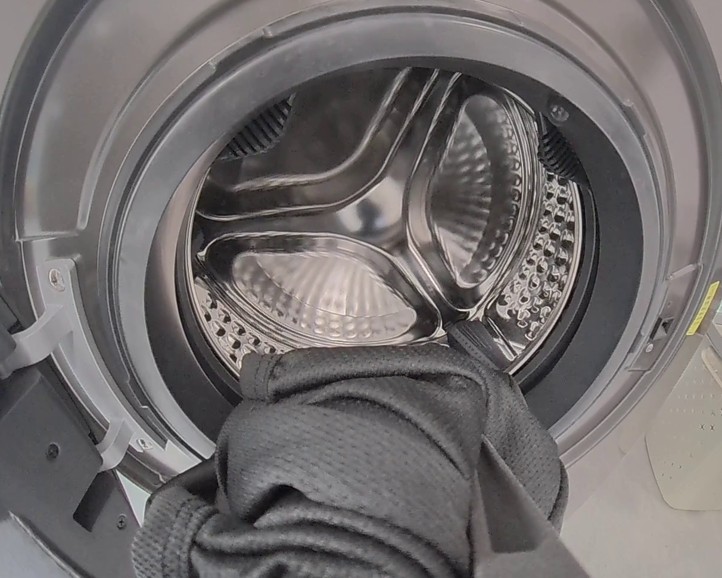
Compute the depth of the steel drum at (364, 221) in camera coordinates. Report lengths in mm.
approx. 409 mm
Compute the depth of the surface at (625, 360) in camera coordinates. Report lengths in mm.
approx. 175 mm
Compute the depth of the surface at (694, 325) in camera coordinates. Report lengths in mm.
approx. 164 mm
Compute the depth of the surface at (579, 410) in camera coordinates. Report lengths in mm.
approx. 198 mm
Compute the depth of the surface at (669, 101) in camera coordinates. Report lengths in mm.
approx. 88 mm
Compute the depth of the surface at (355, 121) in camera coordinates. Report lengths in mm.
approx. 360 mm
